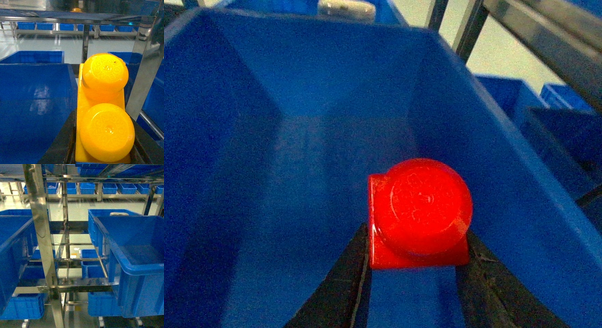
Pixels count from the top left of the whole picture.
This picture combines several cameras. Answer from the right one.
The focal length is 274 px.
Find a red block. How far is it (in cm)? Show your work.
Position in the image: (418, 213)
Edge pixels: (420, 158), (420, 267)
Size in pixels = 267 - 158 = 109 px
Real size ≈ 3.3 cm
Depth = focal length · real size / size in pixels = 274 · 3.3 / 109 = 8.3 cm
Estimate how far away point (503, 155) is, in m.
0.25
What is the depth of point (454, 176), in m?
0.09
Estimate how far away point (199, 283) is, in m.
0.28
